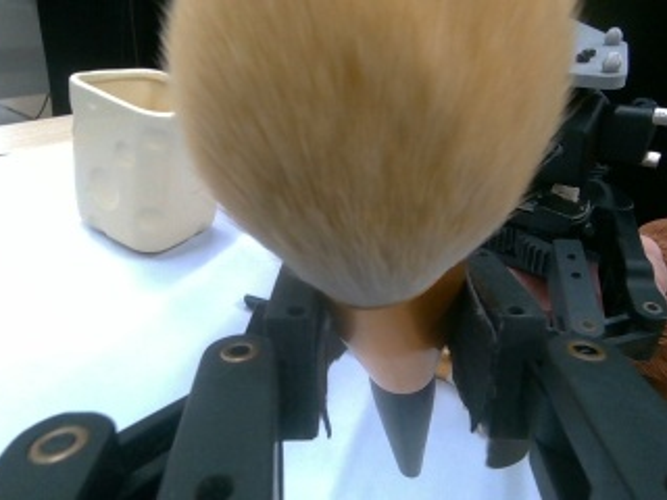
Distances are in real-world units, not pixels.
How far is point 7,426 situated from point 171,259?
153mm

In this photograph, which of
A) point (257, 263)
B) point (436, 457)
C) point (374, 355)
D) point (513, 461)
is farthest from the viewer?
point (257, 263)

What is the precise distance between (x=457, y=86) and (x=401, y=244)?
2.2 cm

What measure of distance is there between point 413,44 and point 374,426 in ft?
0.799

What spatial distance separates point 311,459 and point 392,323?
0.171 metres

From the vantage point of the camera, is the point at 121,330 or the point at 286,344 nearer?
the point at 286,344

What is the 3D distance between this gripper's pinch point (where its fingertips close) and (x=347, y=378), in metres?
0.185

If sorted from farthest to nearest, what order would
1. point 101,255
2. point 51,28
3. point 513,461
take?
point 51,28
point 101,255
point 513,461

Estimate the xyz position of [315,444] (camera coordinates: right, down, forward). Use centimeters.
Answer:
(-0.9, 10.3, 23.9)

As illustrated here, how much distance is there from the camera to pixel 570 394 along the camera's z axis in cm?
6.0

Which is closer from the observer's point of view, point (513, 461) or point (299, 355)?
point (299, 355)

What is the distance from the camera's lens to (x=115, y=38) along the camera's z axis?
108.7 cm

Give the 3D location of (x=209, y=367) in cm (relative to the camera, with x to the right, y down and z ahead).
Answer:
(-1.9, 1.8, 7.0)

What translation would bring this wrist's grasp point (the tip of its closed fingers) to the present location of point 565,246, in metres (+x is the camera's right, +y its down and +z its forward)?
(0.077, -0.009, 0.059)

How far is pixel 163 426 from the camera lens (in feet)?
0.225

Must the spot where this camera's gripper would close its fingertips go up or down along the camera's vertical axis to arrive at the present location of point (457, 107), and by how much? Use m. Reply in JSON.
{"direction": "up", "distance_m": 0.024}

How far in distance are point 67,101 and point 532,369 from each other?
4.743ft

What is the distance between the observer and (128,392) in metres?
0.236

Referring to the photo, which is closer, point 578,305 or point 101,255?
point 578,305

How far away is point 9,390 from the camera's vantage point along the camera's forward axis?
0.725 ft

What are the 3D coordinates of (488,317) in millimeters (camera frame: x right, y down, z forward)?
(28, 12, 80)

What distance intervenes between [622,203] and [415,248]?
16.3cm

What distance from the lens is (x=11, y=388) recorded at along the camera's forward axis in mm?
223

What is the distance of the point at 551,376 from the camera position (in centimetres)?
6.6

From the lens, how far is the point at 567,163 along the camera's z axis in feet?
0.584

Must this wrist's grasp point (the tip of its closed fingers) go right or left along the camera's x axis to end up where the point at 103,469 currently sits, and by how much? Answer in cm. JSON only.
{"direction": "left", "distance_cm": 4.1}

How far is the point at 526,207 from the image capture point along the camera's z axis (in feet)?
0.618
